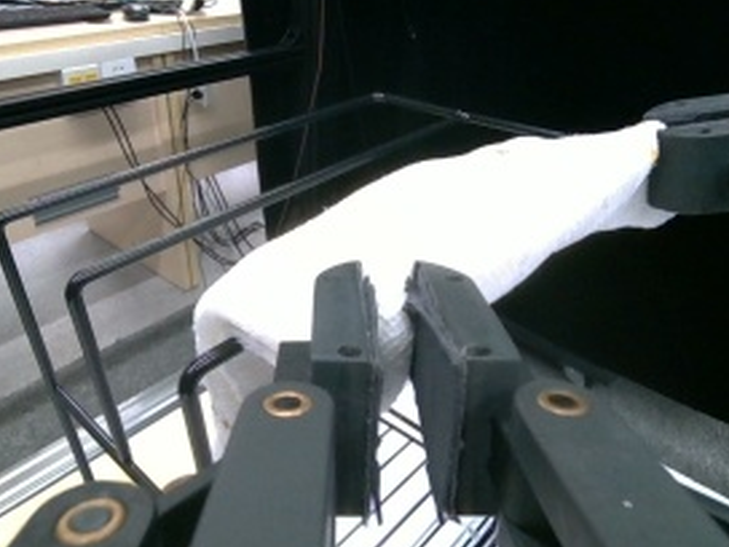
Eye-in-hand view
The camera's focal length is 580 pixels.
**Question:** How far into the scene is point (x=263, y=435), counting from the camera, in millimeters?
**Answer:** 64

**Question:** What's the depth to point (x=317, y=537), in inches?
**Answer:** 2.0

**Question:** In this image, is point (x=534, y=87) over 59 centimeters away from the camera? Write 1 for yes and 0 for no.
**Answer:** 1

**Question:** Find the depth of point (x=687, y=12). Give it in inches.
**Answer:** 37.4

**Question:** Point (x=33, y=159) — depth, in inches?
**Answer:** 48.3

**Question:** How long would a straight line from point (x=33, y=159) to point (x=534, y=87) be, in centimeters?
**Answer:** 106.7

